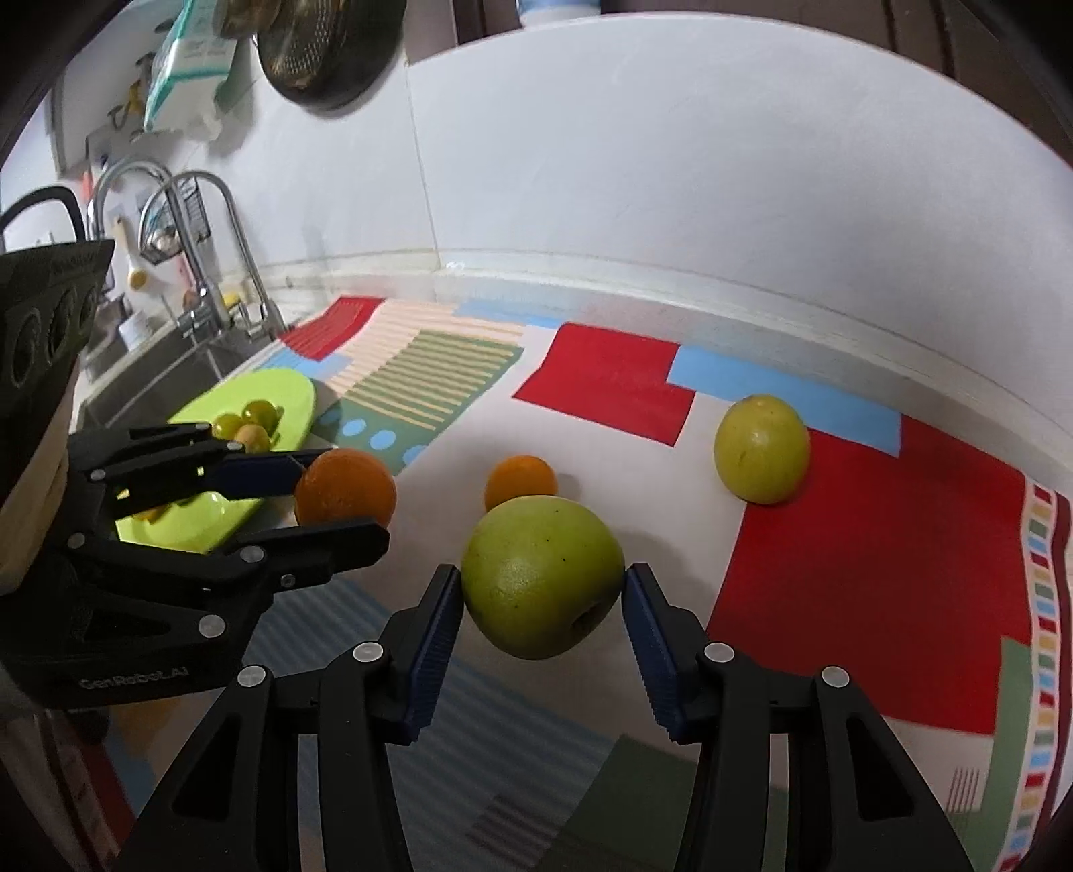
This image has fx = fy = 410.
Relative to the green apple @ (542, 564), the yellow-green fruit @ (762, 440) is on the right in the image.
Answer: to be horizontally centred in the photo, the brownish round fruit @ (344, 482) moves right.
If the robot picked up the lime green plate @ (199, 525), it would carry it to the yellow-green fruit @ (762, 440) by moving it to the right in the frame.
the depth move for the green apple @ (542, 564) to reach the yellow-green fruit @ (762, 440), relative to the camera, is farther
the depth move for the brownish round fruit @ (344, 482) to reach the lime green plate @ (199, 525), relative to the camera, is farther
